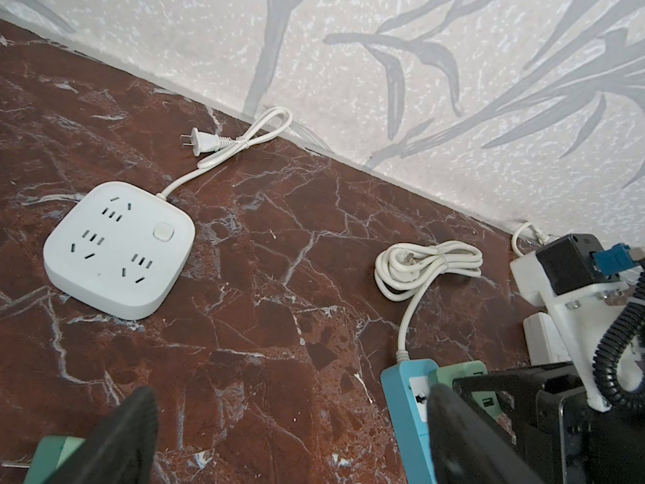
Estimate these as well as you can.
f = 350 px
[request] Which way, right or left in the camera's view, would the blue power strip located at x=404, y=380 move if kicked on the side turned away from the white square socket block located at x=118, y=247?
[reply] Left.
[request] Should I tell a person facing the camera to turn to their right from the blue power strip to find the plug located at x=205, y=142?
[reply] Yes.
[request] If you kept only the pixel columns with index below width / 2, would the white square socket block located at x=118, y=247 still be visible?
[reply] Yes.
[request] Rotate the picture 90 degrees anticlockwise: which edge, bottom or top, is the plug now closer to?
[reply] Bottom.
